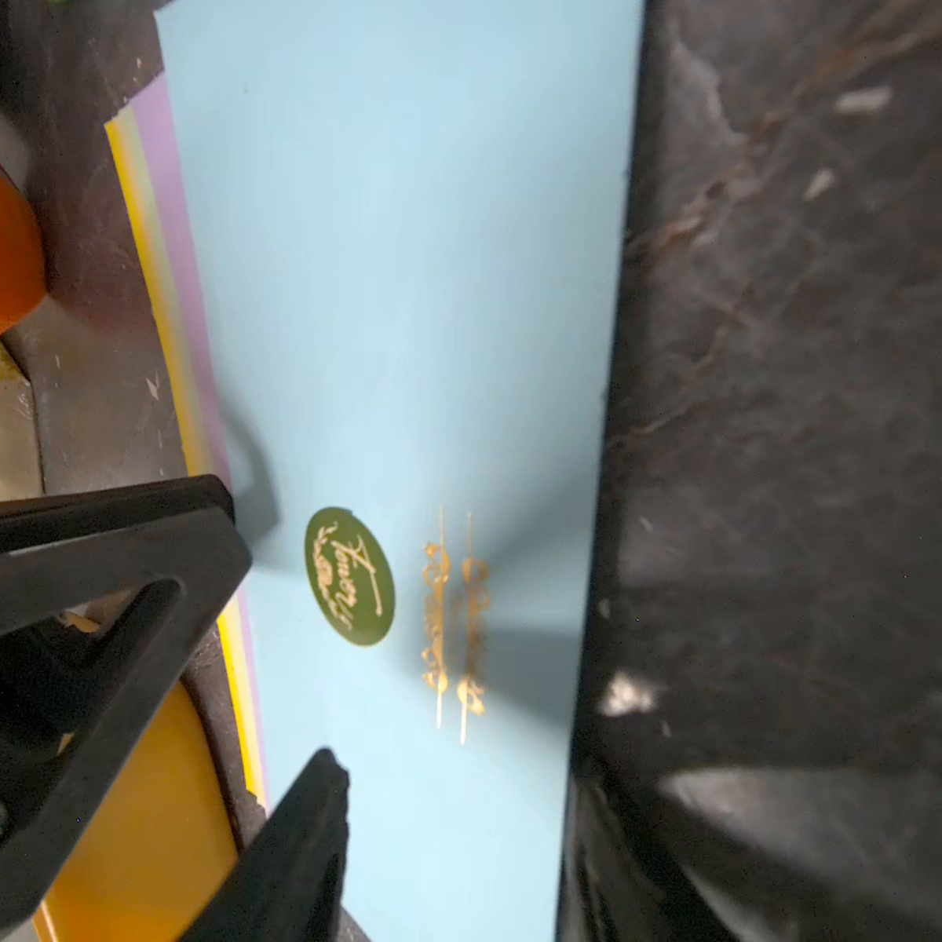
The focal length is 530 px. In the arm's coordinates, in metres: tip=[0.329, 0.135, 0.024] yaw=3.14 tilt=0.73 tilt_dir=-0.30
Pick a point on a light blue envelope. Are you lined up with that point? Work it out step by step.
Light blue envelope: pixel (403, 142)
Spot straight below the gripper: (511, 732)
Gap right in the image ≈ -0.022 m
Gap up in the image ≈ 0.100 m
Image right, in the arm's axes = (cos(yaw), sin(yaw)) = (cos(3.14), sin(3.14)) = (-1.000, 0.002)
Image up, in the arm's axes = (-sin(yaw), cos(yaw)) = (-0.002, -1.000)
Move = gap right × image right + gap up × image up = -0.022 × (-1.000, 0.002) + 0.100 × (-0.002, -1.000) = (0.022, -0.100) m
Goal = tip + move = (0.329, 0.135) + (0.022, -0.100) = (0.351, 0.035) m
Distance to move = √(0.022² + (-0.100)²) = 0.102 m
Lined up (within 0.02 m)? 0.102 ≥ 0.02, so no
